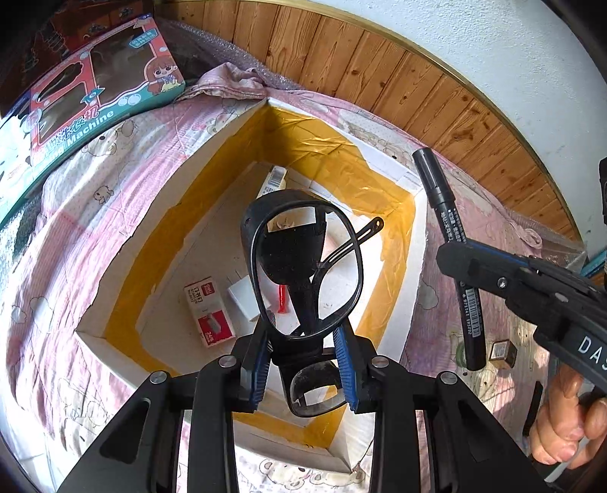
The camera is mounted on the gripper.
What is the Euclidean distance between the pink patterned quilt at (x=114, y=212) and the black marker at (x=446, y=219), in inches?
Answer: 14.7 inches
Estimate the depth separation of point (x=381, y=146) relative to the small white block at (x=245, y=300). Answer in inches.
Answer: 8.1 inches
Along the viewing direction, how far away is the white foam container at (x=414, y=243), in inches?
Answer: 8.7 inches
